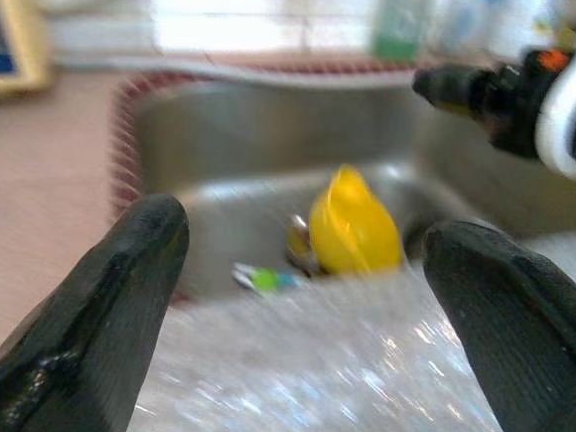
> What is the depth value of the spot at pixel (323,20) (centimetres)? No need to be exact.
Its depth is about 51 centimetres.
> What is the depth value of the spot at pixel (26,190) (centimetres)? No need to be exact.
Its depth is about 23 centimetres.
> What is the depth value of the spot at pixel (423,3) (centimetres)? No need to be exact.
Its depth is about 47 centimetres.
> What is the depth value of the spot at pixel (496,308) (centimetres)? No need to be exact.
Its depth is about 8 centimetres.
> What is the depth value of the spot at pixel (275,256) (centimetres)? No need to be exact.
Its depth is about 44 centimetres.
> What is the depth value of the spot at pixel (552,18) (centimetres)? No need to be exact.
Its depth is about 53 centimetres.
